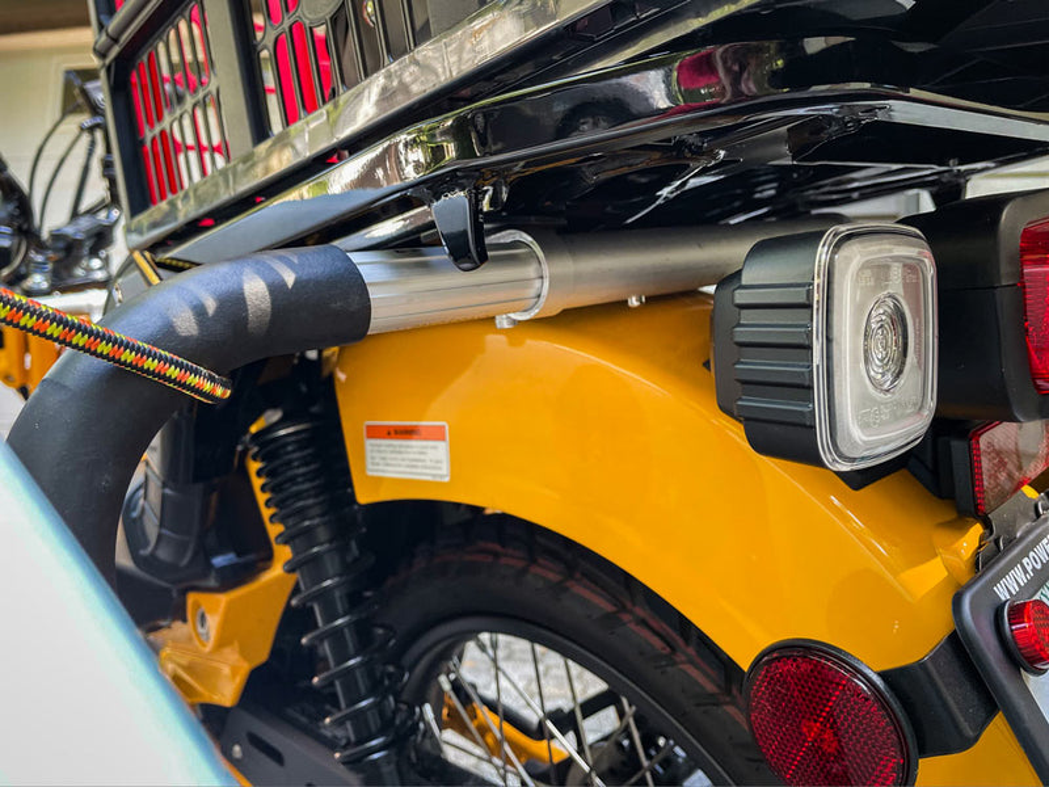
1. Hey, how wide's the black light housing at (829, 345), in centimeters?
8.4 centimeters
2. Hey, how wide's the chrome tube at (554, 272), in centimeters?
3.5 centimeters
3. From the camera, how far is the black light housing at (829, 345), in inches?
14.4 inches
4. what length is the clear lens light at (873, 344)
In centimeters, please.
8.8 centimeters
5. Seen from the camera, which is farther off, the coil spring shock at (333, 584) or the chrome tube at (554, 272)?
the coil spring shock
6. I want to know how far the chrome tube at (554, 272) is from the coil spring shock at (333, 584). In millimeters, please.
226 millimeters
